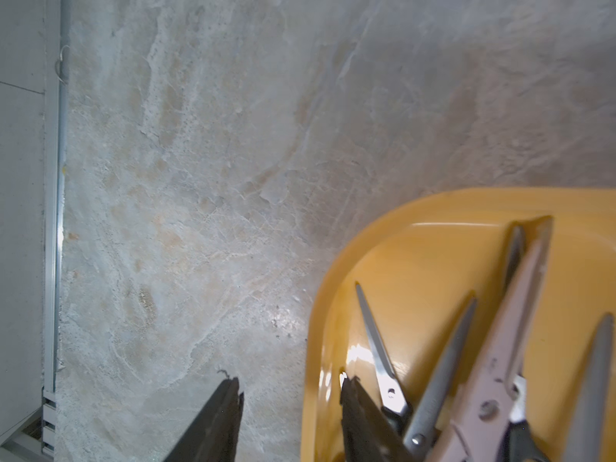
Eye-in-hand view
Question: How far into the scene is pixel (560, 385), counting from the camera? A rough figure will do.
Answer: 5 in, roughly.

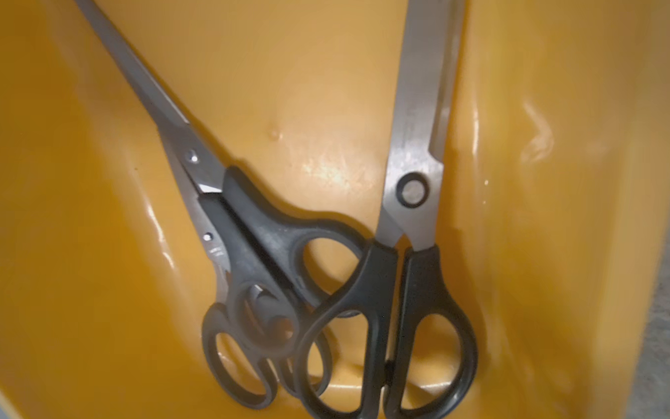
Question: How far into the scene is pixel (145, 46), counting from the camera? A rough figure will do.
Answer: 5 in, roughly.

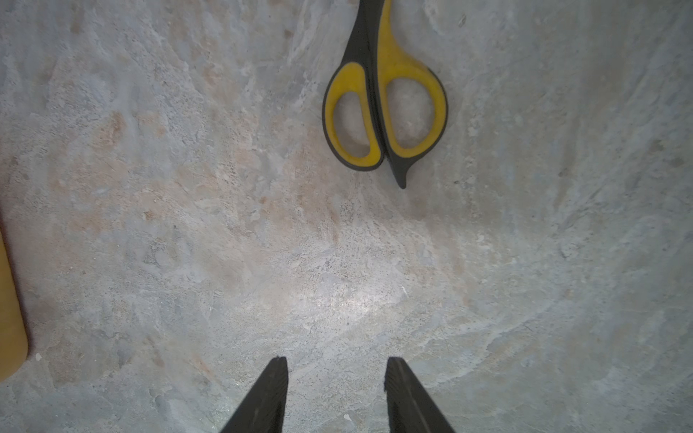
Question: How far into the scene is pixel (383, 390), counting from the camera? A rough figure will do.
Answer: 7 in, roughly.

